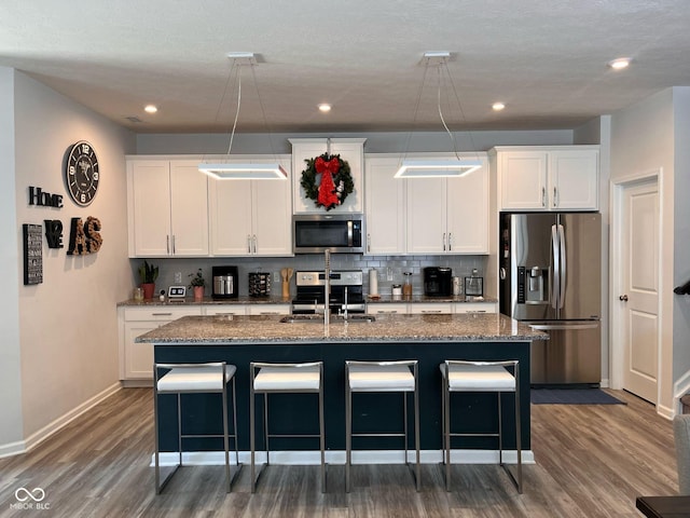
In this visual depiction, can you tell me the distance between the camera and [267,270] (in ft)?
19.0

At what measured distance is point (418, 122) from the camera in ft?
17.3

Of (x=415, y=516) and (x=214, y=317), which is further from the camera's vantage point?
(x=214, y=317)

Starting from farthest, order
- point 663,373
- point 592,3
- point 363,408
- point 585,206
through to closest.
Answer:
point 585,206
point 663,373
point 363,408
point 592,3

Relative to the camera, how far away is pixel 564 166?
203 inches

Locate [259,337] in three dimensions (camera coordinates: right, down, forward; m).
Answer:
(-0.51, 0.47, 3.03)

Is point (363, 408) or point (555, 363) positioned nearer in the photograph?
point (363, 408)

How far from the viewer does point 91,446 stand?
145 inches

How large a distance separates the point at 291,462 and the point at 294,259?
2.80 meters

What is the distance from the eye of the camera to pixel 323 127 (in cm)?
550

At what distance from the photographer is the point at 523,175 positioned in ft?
16.9

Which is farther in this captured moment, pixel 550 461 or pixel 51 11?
pixel 550 461

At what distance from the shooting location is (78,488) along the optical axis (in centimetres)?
303

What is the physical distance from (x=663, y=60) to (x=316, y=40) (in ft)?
7.96

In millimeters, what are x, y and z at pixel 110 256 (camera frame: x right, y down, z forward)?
(-2327, -27, 5012)

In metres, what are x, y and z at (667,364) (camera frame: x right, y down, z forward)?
(2.68, 0.87, 4.19)

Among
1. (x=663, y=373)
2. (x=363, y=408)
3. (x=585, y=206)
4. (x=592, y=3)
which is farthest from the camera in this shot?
(x=585, y=206)

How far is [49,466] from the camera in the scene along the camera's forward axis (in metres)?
3.34

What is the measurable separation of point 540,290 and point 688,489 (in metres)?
3.50

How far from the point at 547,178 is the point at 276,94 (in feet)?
9.37

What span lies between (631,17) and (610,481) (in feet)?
8.87

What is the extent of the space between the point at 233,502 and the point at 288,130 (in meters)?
3.89

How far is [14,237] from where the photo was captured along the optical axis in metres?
3.56
